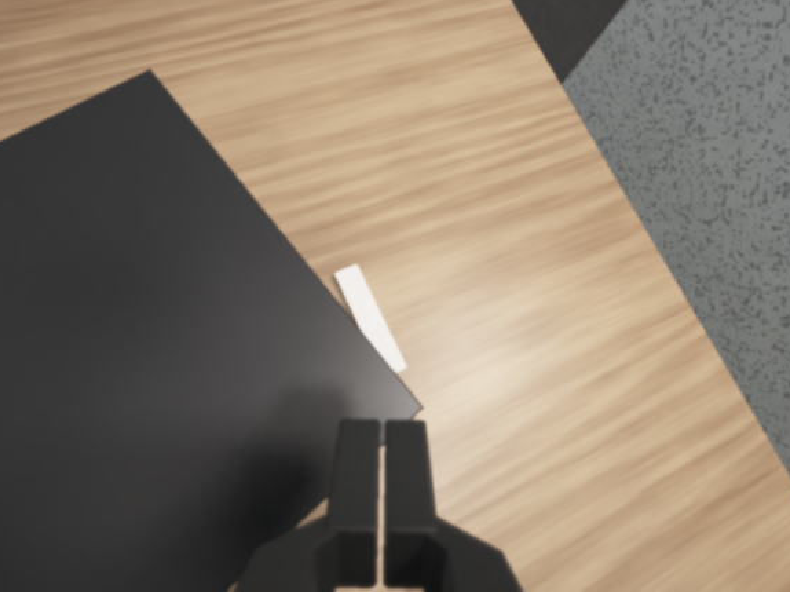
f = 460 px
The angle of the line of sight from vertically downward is 17°.
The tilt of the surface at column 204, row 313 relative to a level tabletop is 0°.
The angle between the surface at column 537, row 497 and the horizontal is 0°.
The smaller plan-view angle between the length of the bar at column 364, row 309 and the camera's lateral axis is 63°.
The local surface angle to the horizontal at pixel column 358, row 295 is 0°.
